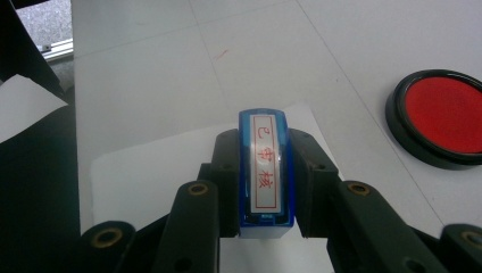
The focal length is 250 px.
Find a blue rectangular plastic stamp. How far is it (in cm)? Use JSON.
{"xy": [266, 187], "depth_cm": 8.8}
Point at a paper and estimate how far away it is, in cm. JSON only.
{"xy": [28, 102], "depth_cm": 21.2}
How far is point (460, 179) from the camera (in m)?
0.149
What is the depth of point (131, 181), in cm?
15.6
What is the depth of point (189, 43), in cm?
20.4
